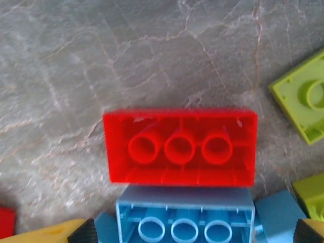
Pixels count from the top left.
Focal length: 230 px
TCP aim correction toward the upturned light blue brick seen at (185, 232) ... 0.4cm left, then 1.7cm down
L/R offset from the fingertips to the upturned red brick seen at (180, 147) ... 0.6cm left
gripper approach distance the upturned light blue brick seen at (185, 232) ... 1.4cm
TCP to the upturned red brick seen at (180, 147) along tool axis ... 2.5cm
